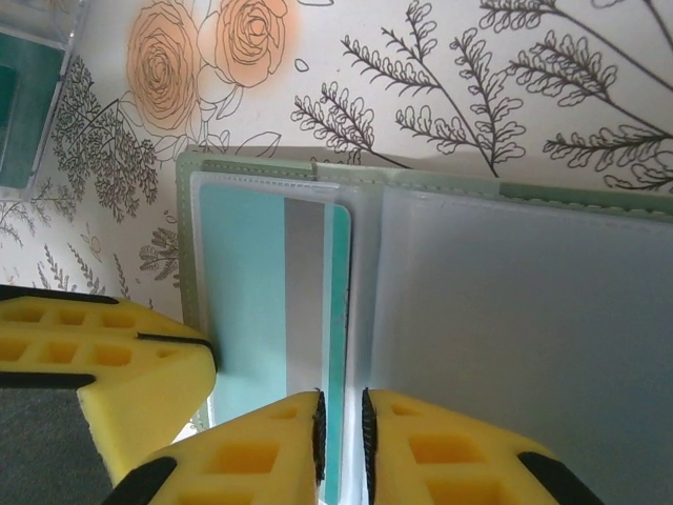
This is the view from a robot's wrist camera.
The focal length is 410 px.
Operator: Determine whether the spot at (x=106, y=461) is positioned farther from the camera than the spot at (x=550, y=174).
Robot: yes
